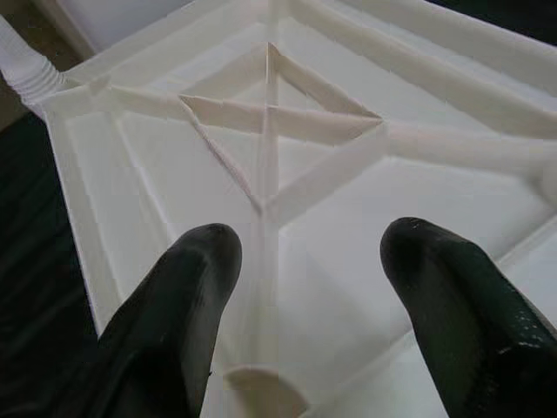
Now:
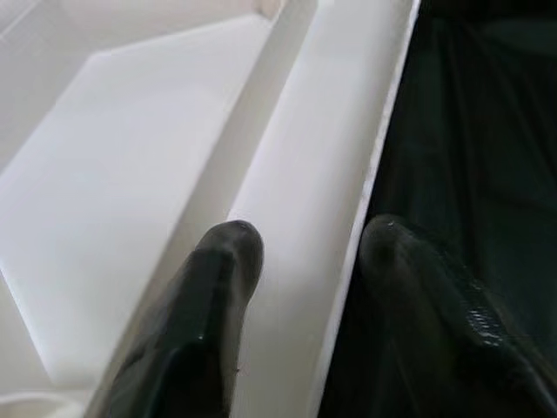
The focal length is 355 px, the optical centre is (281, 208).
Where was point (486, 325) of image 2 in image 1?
on the gripper
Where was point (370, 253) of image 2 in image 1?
on the gripper
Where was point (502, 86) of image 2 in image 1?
out of view
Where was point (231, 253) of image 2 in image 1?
on the gripper
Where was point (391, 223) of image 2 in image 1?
on the gripper
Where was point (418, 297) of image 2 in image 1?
on the gripper
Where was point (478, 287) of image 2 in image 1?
on the gripper
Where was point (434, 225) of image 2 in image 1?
out of view
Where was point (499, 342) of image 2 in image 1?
on the gripper
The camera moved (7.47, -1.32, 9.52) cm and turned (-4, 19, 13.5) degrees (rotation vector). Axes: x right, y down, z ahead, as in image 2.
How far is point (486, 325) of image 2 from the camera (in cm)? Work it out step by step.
Match in image 1: it moves with the camera, so can't triangulate
Depth ~ 5.8 cm
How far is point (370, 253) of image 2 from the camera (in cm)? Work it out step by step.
Match in image 1: it moves with the camera, so can't triangulate
Depth ~ 8.8 cm
